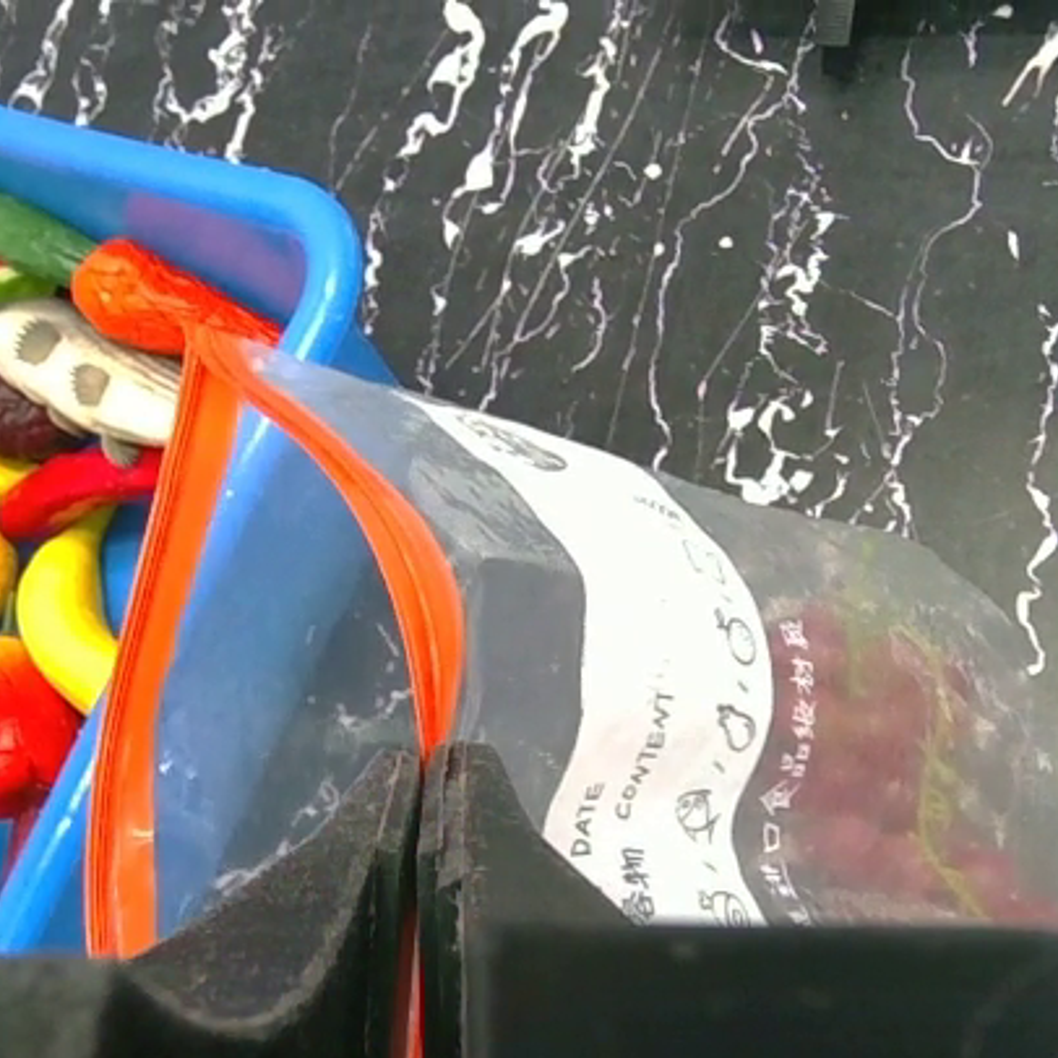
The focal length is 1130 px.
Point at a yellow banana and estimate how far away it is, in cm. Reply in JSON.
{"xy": [69, 639], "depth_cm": 47.3}
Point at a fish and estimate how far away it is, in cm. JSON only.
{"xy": [108, 389], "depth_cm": 44.6}
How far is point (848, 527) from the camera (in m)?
0.380
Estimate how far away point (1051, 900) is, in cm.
33.0
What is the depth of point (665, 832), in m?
0.183
